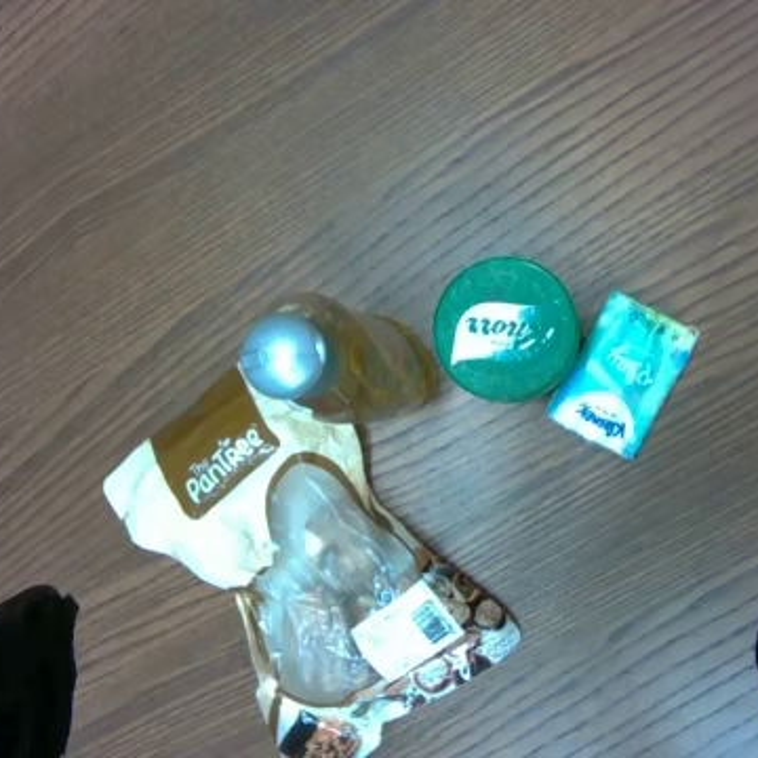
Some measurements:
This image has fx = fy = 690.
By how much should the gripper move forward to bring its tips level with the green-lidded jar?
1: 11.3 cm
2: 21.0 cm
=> 2
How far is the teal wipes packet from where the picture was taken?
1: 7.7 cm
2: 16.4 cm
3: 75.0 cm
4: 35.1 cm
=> 4
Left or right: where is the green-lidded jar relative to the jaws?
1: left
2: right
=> 2
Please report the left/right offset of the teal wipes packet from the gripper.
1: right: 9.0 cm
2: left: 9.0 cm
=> 1
